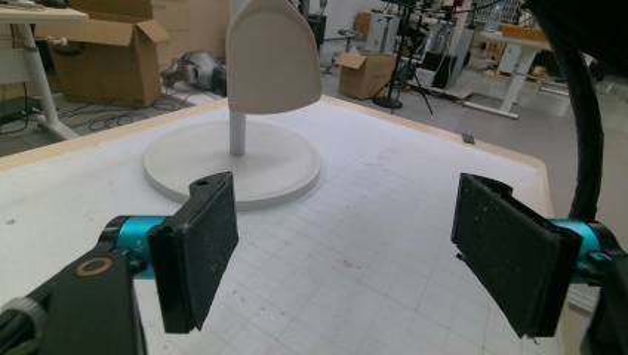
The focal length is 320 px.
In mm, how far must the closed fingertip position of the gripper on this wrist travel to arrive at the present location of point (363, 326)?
150

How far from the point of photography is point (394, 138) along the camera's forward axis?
0.534 meters

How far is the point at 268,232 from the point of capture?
0.297m

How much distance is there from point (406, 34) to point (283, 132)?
11.125ft

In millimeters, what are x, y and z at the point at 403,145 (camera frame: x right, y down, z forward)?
(143, -51, 514)

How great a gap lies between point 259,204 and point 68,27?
7.280 ft

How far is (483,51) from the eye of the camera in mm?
4148

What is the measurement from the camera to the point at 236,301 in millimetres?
231

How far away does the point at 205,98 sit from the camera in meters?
2.470

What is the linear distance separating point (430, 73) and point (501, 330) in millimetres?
3684

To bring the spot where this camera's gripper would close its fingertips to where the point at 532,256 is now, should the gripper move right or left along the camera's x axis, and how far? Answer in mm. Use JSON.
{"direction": "right", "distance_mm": 39}

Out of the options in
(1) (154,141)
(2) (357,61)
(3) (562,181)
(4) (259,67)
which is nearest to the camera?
(4) (259,67)

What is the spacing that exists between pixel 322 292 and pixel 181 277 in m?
0.194

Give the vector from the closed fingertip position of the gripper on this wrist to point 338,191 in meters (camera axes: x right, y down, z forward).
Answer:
(0.018, 0.009, 0.259)

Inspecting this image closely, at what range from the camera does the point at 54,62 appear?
2.037m

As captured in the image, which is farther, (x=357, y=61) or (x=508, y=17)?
(x=508, y=17)

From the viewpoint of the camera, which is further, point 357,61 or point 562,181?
point 357,61

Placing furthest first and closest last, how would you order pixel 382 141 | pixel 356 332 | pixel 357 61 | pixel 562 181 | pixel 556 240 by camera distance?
pixel 357 61 > pixel 562 181 > pixel 382 141 > pixel 356 332 > pixel 556 240

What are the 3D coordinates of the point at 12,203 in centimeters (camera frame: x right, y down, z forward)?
(-27.3, 2.3, 28.9)

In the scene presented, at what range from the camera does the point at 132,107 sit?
2211 millimetres

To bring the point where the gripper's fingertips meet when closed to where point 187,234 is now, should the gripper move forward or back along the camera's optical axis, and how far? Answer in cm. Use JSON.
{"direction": "back", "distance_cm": 4.5}

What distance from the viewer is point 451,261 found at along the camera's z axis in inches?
11.56

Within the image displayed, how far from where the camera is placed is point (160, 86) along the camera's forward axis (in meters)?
2.407

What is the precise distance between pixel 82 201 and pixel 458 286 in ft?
1.147

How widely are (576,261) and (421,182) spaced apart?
361mm

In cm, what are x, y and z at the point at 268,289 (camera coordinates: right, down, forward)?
(-3.4, 8.4, 24.3)

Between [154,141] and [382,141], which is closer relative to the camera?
[154,141]
